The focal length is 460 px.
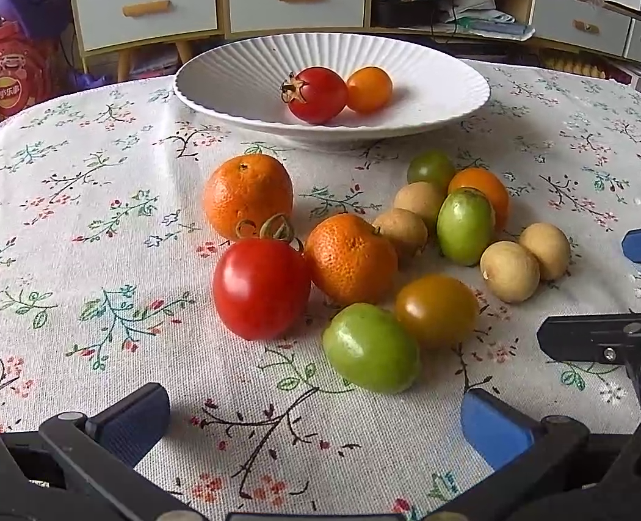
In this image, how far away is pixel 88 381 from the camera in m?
0.148

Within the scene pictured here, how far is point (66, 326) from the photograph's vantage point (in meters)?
0.165

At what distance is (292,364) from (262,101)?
0.205 meters

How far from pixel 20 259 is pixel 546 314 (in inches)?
9.94

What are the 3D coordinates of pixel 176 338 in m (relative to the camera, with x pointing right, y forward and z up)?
(-0.055, 0.165, -0.029)

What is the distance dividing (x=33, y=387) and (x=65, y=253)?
0.080 m

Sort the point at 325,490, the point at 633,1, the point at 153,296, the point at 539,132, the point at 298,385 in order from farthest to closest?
the point at 633,1, the point at 539,132, the point at 153,296, the point at 298,385, the point at 325,490

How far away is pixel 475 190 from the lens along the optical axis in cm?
19.2

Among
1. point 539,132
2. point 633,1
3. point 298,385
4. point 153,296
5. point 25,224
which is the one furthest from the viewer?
point 633,1

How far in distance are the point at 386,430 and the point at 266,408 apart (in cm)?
4.0

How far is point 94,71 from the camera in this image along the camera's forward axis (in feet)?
3.482

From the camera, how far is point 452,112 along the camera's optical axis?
25.3 cm

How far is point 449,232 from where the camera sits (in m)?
0.189

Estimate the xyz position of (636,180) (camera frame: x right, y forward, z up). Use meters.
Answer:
(0.237, 0.279, 0.063)

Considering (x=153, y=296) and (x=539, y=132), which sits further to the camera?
(x=539, y=132)

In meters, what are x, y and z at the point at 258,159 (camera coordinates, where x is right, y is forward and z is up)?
(-0.028, 0.199, 0.045)

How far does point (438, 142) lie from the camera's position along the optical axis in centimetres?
28.1

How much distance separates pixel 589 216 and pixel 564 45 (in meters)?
1.333

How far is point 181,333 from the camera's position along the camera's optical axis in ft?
0.548

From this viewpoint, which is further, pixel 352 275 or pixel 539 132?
pixel 539 132

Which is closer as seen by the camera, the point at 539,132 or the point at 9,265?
the point at 9,265

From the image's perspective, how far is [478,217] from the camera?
0.603 feet

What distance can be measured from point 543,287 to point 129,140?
0.272 m
